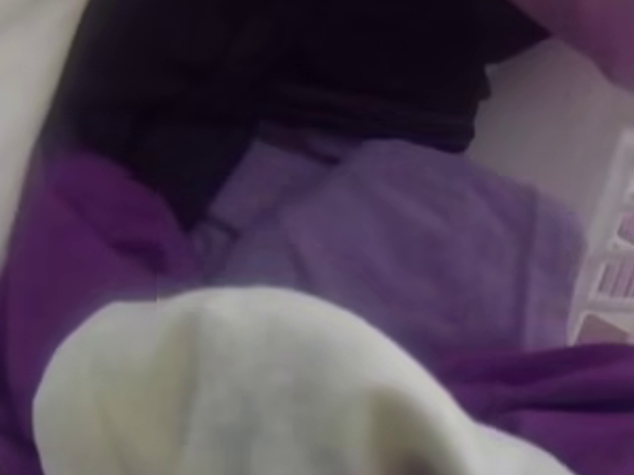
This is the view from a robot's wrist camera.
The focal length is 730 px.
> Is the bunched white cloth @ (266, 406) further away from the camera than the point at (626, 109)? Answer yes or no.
no
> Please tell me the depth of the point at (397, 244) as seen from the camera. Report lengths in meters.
around 0.227 meters
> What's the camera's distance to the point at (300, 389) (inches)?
around 4.1 inches
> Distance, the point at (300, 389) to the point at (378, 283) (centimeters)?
around 11.9 centimeters
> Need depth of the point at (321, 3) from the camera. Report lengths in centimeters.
around 23.3 centimeters
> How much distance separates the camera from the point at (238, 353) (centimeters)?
around 10.9 centimeters
